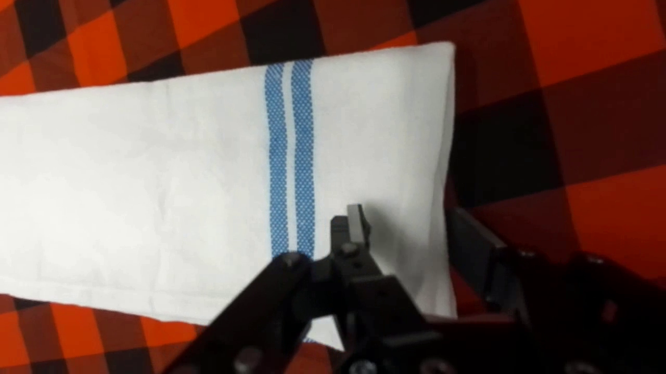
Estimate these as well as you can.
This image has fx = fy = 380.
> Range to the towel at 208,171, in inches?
8.2 in from the camera.
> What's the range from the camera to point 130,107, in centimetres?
Approximately 22.4 cm.
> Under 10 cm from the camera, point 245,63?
no
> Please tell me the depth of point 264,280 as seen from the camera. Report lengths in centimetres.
I'd estimate 10.8 cm.
